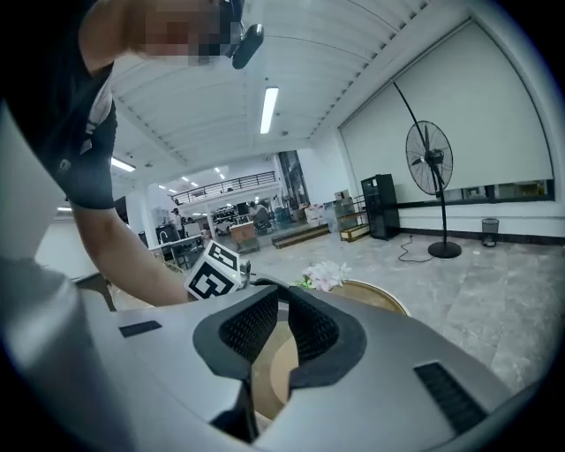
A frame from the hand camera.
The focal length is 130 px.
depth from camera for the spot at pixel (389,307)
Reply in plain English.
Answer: Seen from the camera, the spot at pixel (389,307) lies at a depth of 0.36 meters.
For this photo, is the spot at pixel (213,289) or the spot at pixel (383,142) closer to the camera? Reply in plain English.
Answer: Between the spot at pixel (213,289) and the spot at pixel (383,142), the lens is nearest to the spot at pixel (213,289).
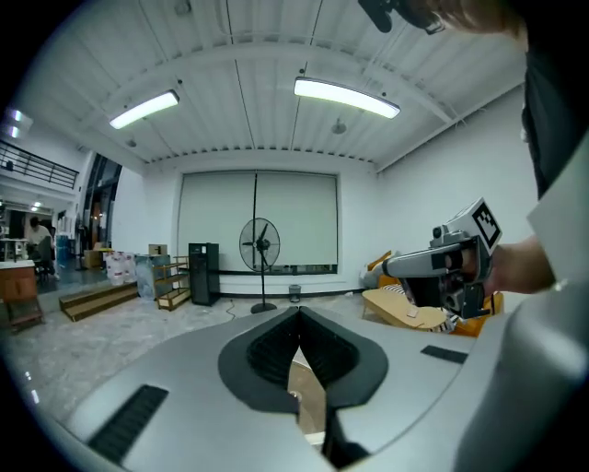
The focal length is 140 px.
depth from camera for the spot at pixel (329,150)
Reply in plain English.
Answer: Seen from the camera, the spot at pixel (329,150) lies at a depth of 2.53 meters.
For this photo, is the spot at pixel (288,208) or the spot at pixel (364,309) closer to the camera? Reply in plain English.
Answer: Between the spot at pixel (288,208) and the spot at pixel (364,309), the lens is nearest to the spot at pixel (364,309).
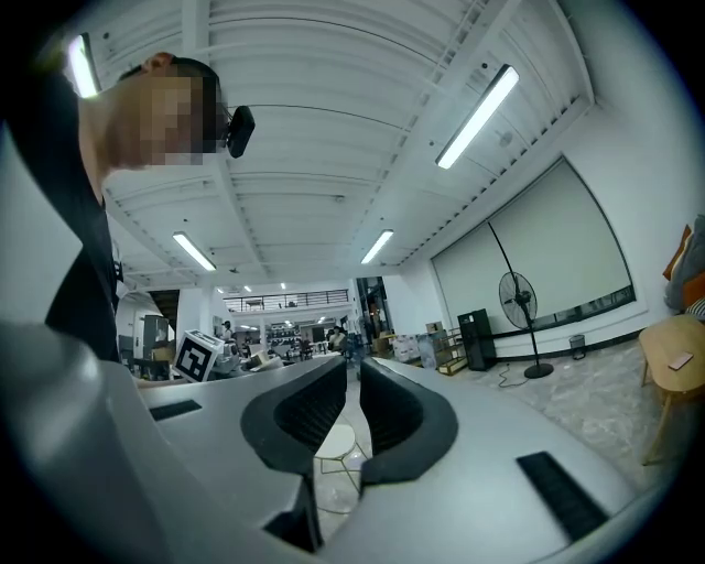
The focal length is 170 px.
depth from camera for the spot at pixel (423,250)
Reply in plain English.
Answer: Seen from the camera, the spot at pixel (423,250) lies at a depth of 4.09 meters.
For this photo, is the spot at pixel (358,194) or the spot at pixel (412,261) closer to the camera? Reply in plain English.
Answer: Between the spot at pixel (358,194) and the spot at pixel (412,261), the lens is nearest to the spot at pixel (358,194).
